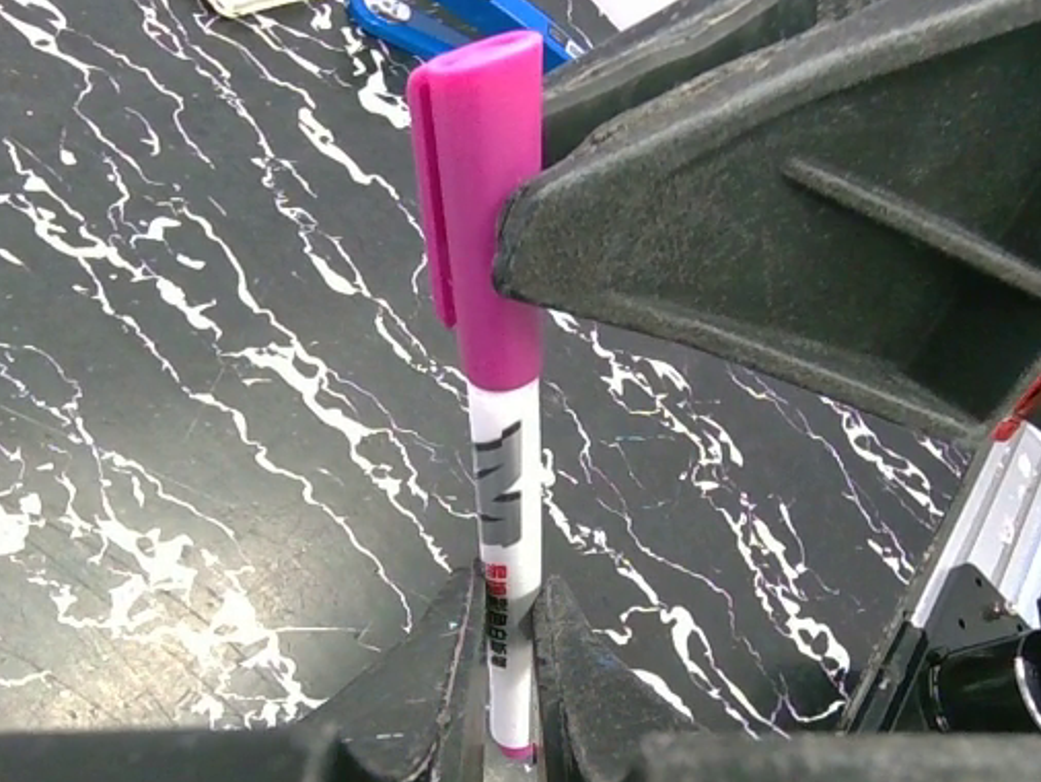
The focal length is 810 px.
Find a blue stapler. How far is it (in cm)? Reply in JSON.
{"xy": [426, 29], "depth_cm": 47.4}
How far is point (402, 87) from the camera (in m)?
0.460
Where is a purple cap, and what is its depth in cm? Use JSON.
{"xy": [474, 97], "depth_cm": 8.1}
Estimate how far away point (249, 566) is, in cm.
31.4
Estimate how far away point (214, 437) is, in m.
0.328
